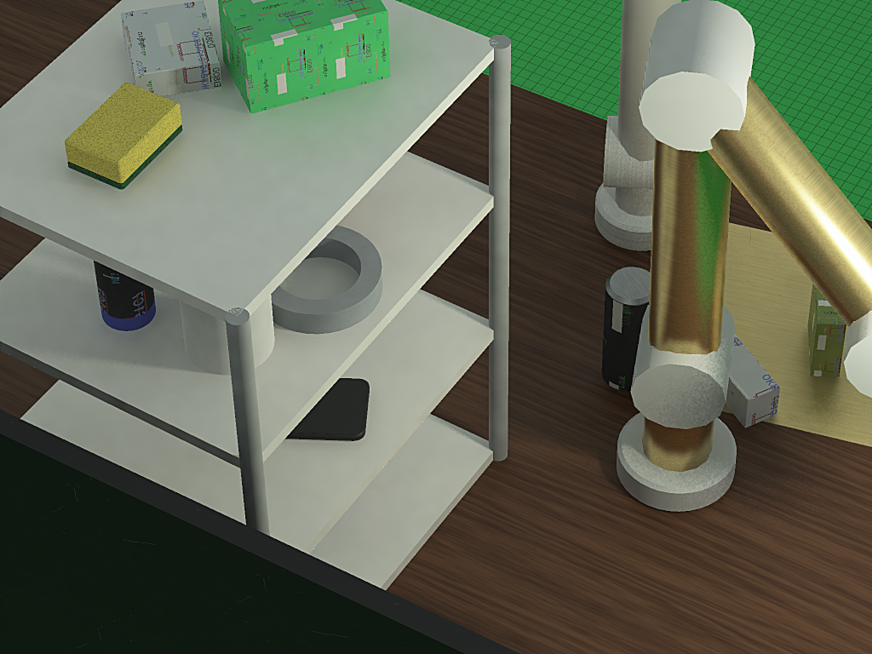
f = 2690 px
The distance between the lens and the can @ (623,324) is two hundred sixty-six centimetres.
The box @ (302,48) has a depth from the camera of two hundred twenty-one centimetres.
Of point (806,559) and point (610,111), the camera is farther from point (610,111).
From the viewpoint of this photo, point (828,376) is two hundred seventy-five centimetres away.
